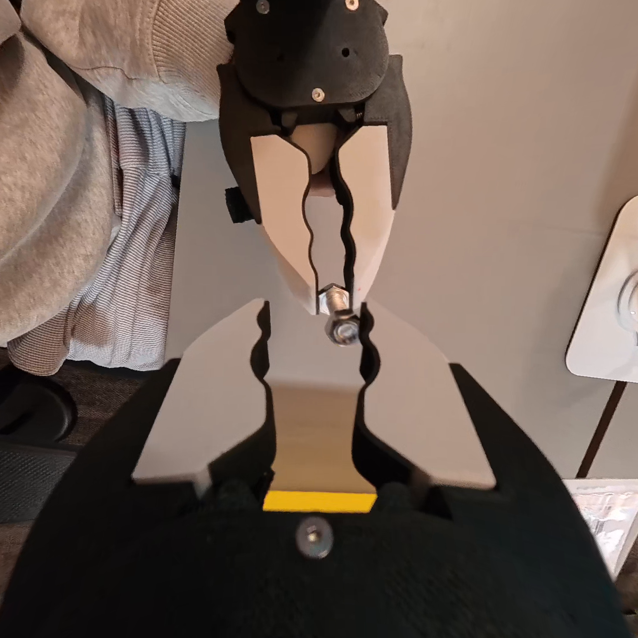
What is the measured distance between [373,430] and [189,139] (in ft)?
0.999

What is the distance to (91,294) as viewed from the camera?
13.78 inches

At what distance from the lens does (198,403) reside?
0.078 m

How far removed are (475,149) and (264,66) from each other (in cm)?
26.5

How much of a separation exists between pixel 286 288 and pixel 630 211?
1.344ft

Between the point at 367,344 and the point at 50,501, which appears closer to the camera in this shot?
the point at 50,501

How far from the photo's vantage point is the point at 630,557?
1.701 metres

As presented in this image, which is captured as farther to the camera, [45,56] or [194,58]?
[45,56]

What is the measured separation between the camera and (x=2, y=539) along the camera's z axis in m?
1.094

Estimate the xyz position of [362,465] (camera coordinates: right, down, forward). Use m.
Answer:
(0.011, 0.036, 0.077)

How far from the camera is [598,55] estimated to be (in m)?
0.322

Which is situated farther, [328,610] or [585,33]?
[585,33]

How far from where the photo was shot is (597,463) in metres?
0.466

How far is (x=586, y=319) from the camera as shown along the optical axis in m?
0.396

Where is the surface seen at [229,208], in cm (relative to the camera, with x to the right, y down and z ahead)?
(-6.0, -7.4, 20.8)

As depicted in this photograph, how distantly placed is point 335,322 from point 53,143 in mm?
252

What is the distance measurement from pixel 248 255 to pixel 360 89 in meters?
0.189

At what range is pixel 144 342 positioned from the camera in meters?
0.374

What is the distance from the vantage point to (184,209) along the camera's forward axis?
28.9 centimetres

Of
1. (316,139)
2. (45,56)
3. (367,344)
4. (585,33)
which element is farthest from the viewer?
(585,33)

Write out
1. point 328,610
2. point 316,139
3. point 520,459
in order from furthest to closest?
point 316,139, point 520,459, point 328,610

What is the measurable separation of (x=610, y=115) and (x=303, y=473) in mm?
527

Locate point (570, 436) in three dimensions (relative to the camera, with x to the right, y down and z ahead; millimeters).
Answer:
(355, 166, 444)
